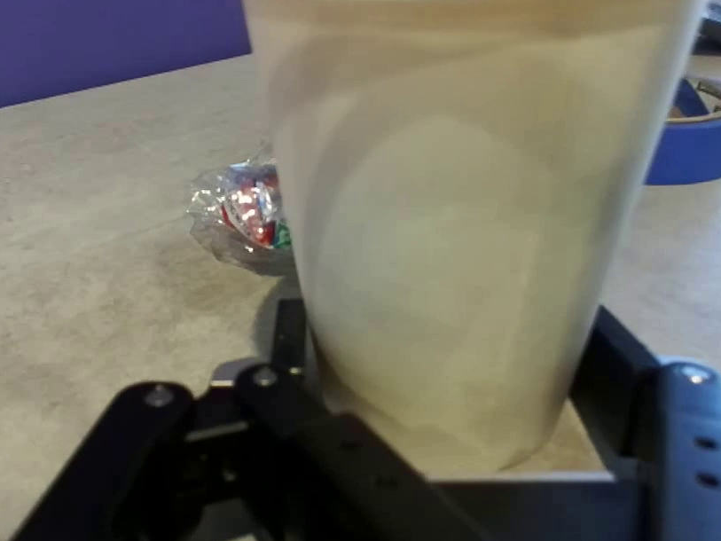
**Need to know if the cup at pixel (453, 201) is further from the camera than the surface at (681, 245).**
No

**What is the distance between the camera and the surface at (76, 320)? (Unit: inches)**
7.7 inches

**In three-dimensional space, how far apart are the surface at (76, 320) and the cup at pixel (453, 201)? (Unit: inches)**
5.6 inches

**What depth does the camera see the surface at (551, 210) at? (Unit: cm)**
10.1 centimeters

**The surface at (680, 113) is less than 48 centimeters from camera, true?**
Yes

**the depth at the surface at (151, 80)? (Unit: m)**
0.438 meters

